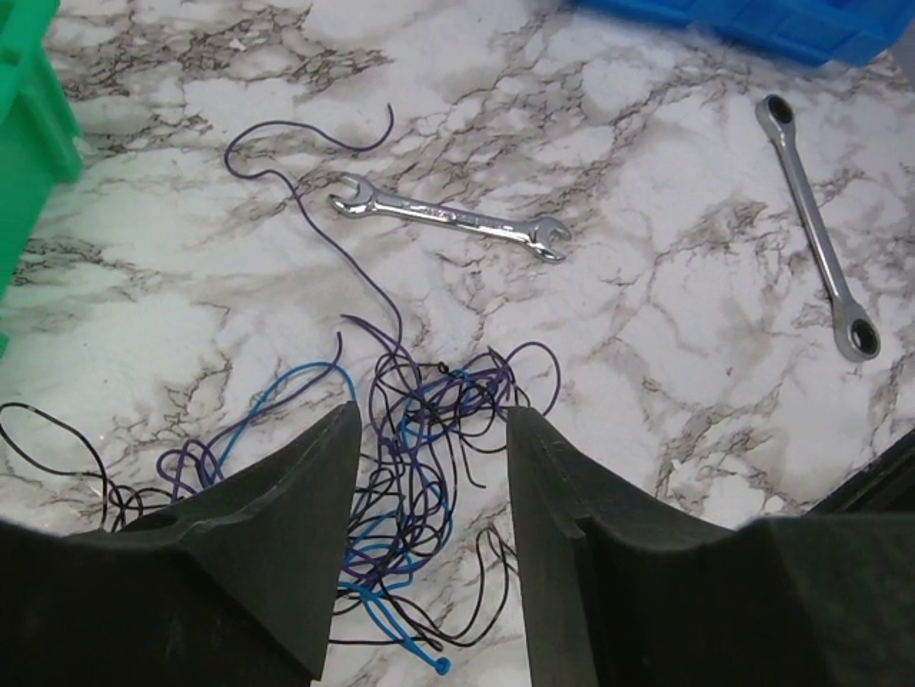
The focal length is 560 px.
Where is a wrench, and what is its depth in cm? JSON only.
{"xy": [855, 335], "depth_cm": 43.3}
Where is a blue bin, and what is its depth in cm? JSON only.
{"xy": [815, 32], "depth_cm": 45.8}
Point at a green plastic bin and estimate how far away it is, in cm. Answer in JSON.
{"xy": [39, 156], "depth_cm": 23.7}
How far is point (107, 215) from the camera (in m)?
0.268
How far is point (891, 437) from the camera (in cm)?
42.2
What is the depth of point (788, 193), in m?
0.455
